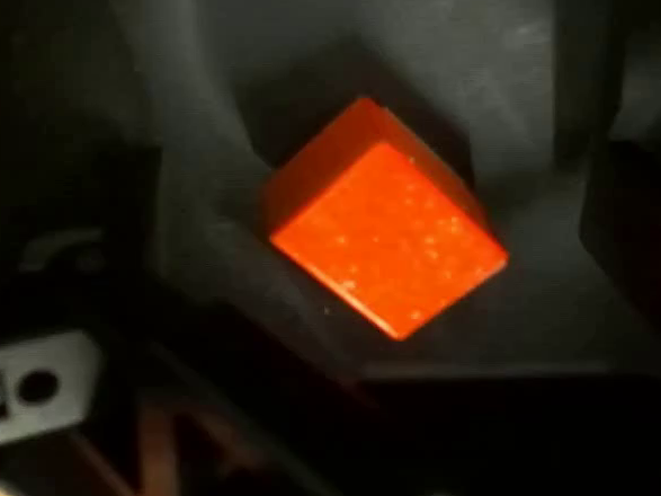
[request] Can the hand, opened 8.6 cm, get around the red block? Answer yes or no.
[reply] yes
